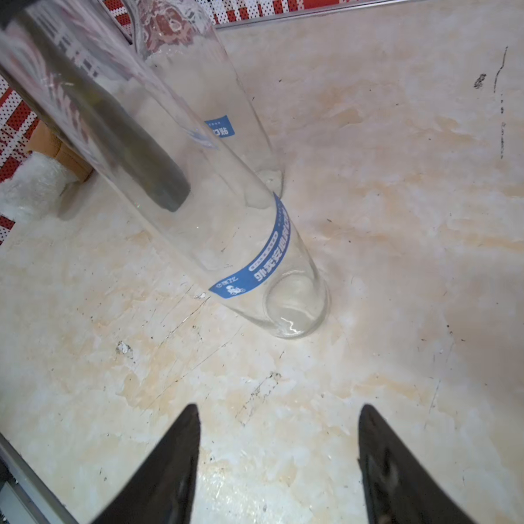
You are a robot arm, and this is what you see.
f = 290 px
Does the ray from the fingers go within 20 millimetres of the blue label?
Yes.

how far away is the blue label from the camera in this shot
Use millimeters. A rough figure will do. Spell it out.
One hundred eighty millimetres.

